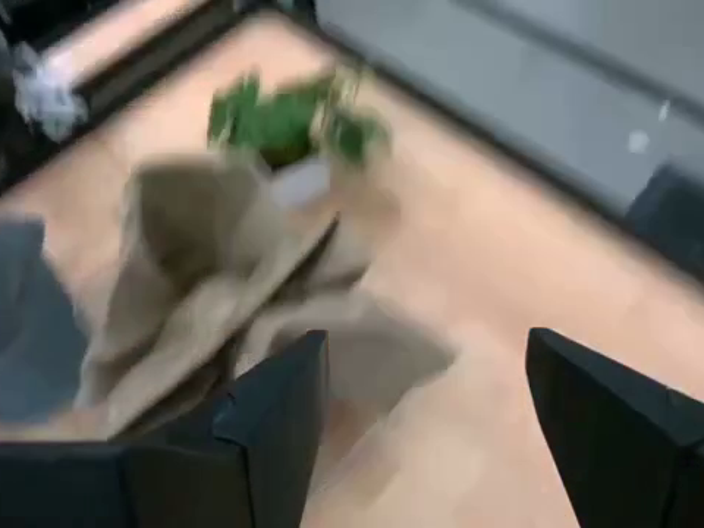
Which is closer: the spot at pixel (603, 377), the spot at pixel (396, 295)? Answer: The spot at pixel (603, 377)
Give the depth of the spot at pixel (541, 77) relative to the camera. Measure in cm. Answer: 165.5 cm
What's the camera's distance to the spot at pixel (119, 505) (cm)? Answer: 3.7 cm
